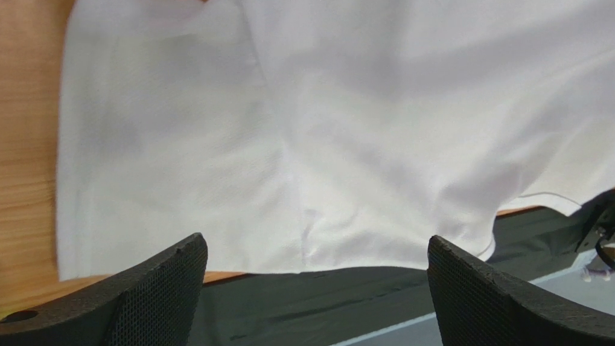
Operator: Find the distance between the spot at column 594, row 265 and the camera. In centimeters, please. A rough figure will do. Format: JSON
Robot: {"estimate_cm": 47}
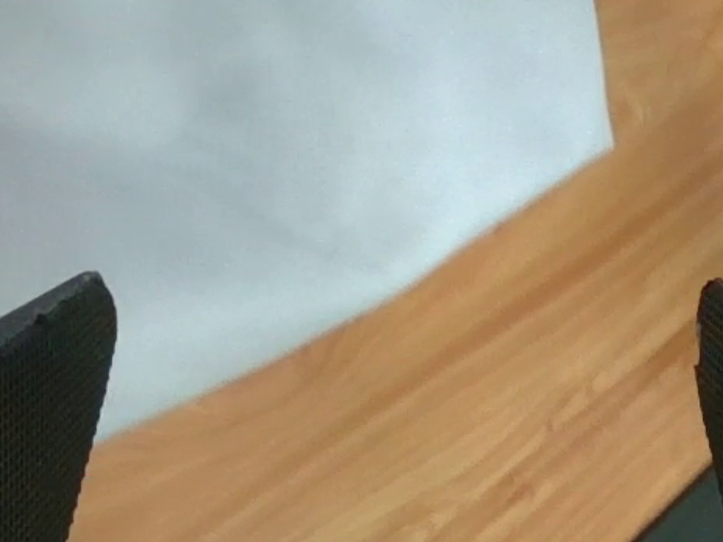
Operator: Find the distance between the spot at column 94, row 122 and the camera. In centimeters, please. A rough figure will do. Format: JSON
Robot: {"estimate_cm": 25}
